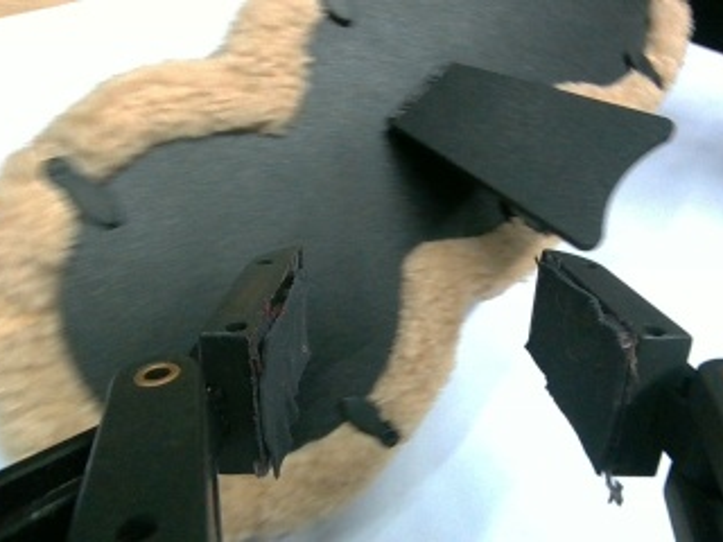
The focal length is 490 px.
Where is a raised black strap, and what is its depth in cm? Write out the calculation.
Location: (541, 145)
Endpoints: (444, 70), (618, 183)
Span in pixels = sqrt((618 - 444)^2 + (183 - 70)^2) = 207 px
Actual span: about 6.2 cm
Distance = focal length * actual span / span in pixels = 490 * 6.2 / 207 = 14.7 cm
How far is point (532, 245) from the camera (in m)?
0.16
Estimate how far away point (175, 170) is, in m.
0.12
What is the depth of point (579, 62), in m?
0.19
